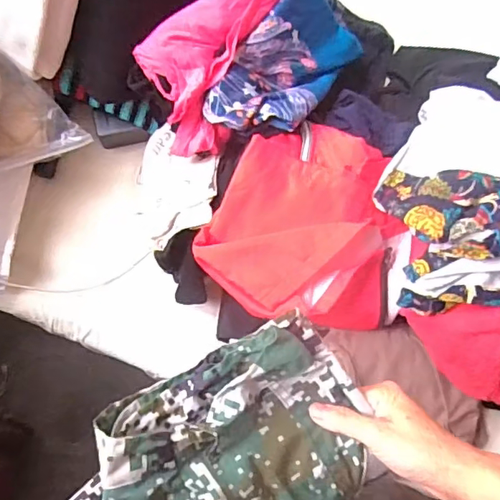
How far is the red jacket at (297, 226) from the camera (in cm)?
67.6
